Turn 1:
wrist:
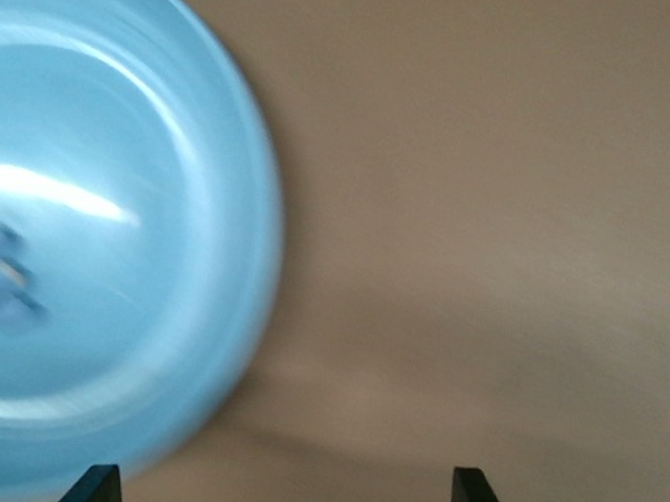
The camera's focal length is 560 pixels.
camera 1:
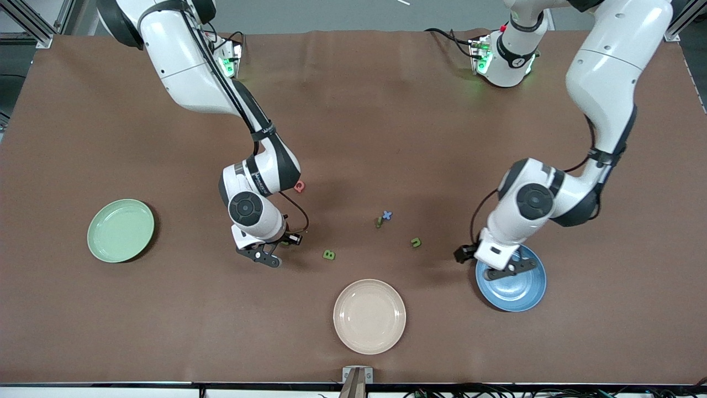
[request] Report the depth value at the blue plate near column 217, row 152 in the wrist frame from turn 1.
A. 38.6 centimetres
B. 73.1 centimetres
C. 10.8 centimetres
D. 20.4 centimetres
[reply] D.
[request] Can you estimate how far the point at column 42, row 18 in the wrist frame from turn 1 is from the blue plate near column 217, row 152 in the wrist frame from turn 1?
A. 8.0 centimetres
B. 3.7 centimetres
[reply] A.
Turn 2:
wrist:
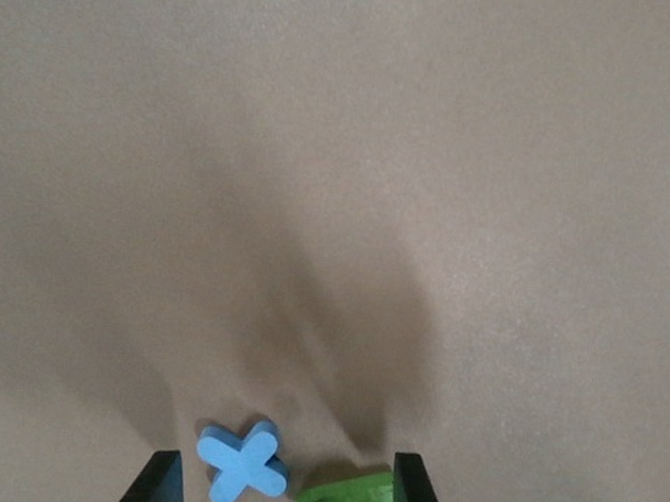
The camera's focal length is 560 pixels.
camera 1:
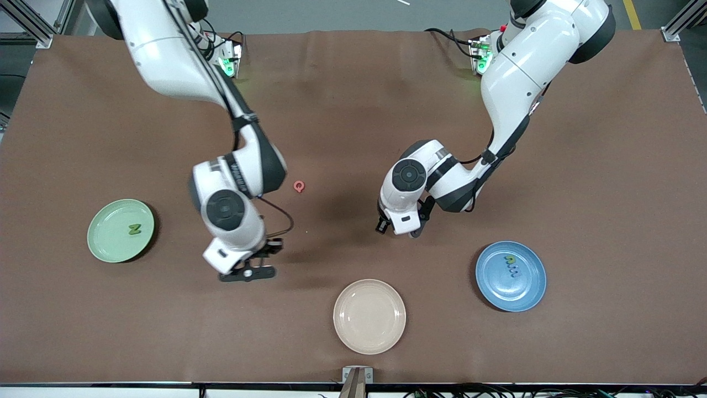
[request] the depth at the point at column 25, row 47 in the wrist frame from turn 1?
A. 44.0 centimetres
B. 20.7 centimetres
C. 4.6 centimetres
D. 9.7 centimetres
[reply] B.
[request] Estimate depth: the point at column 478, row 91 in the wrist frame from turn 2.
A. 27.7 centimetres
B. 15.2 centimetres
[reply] B.
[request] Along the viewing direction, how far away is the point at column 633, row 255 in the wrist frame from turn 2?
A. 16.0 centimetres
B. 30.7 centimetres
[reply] A.
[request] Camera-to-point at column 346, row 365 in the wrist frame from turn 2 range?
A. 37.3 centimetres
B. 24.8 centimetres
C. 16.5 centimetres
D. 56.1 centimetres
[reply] C.
